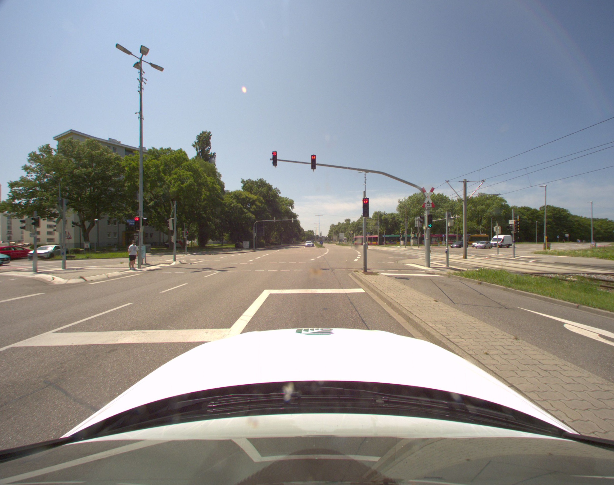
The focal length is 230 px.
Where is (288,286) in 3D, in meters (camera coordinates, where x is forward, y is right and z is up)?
(7.61, -0.76, -1.49)

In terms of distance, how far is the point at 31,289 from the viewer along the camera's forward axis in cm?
832

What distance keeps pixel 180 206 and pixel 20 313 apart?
37.3 m

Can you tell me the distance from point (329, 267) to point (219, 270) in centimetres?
603

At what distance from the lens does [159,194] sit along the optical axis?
3903cm

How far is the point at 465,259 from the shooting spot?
1963 cm

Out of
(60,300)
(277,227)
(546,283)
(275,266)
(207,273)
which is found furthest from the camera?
(277,227)

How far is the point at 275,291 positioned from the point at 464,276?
781 cm

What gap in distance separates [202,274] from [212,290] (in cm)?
462

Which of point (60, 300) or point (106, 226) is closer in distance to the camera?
point (60, 300)

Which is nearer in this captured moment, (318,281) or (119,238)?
(318,281)

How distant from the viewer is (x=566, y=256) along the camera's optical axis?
2123 centimetres

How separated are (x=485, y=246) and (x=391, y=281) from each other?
48251 mm

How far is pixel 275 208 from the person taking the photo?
52.1 meters

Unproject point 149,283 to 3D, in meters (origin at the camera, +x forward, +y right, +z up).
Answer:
(8.85, -6.22, -1.61)

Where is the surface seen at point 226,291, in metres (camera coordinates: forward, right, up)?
(7.00, -2.59, -1.53)

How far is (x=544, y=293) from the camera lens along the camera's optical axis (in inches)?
248

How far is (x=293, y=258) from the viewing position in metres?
20.4

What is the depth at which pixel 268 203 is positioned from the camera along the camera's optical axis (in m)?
52.9

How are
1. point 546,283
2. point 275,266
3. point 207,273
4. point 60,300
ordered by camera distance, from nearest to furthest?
point 60,300
point 546,283
point 207,273
point 275,266

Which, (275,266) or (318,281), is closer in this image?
(318,281)

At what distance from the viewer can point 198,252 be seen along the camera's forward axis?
3488 centimetres

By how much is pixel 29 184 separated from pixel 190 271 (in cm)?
3727
